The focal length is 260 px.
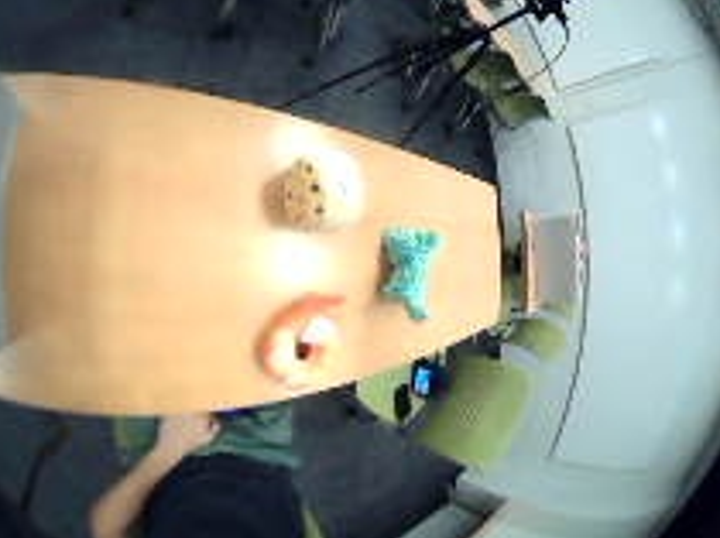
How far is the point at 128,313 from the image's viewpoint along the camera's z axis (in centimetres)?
22.5

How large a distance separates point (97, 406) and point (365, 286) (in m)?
0.454

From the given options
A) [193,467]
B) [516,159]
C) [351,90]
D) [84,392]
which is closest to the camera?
[84,392]

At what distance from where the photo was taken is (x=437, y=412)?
1.098m

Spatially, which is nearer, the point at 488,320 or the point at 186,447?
the point at 186,447

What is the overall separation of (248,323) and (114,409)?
22.2 centimetres

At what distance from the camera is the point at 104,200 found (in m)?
0.196

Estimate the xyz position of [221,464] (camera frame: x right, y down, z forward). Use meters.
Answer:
(-0.248, 0.399, 0.389)

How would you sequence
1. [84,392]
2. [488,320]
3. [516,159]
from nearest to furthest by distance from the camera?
[84,392] < [488,320] < [516,159]

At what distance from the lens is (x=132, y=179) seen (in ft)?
0.709

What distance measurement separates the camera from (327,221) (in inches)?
13.08

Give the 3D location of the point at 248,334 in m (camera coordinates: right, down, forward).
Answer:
(-0.151, 0.094, 0.332)

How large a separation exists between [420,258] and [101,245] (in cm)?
47.1

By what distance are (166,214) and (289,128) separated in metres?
0.227

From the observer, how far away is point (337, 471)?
1478 millimetres

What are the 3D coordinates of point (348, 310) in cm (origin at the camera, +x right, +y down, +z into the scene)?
(-1.9, 7.1, 44.7)

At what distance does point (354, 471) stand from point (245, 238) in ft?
6.283

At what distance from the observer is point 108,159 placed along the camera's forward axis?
192mm

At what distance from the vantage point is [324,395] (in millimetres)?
1440

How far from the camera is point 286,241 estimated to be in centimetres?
36.4

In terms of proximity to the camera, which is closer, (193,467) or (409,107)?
(193,467)

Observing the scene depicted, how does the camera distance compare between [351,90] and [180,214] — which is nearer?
[180,214]

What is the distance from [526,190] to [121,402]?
3.206 m
